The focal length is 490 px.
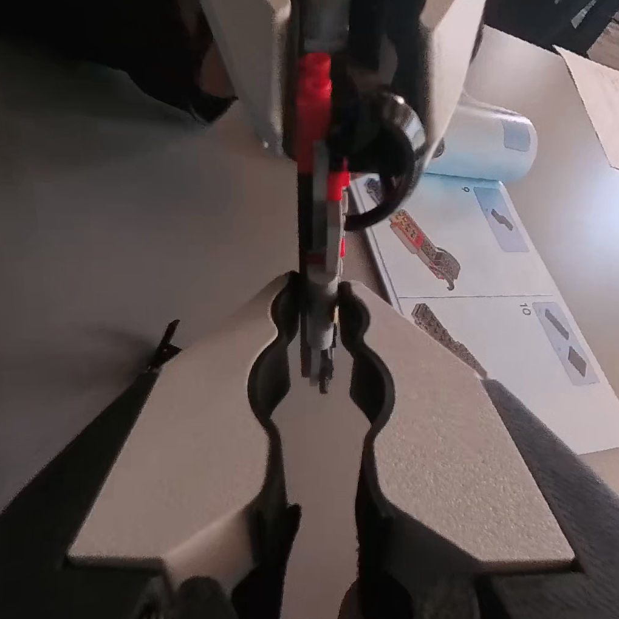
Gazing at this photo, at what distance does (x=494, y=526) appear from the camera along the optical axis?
67 millimetres

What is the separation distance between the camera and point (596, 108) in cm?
48.8

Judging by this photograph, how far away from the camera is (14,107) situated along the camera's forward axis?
25.8cm

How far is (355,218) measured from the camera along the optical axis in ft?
0.388

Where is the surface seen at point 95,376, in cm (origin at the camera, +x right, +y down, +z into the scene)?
(-8.3, 2.7, 19.3)

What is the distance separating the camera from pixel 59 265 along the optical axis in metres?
0.216

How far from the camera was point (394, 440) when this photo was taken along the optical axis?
0.081 metres

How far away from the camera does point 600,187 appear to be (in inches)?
15.82

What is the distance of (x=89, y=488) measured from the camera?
73 millimetres

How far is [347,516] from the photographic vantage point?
0.191m

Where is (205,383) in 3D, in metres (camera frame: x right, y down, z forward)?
(-0.020, 0.015, 0.094)
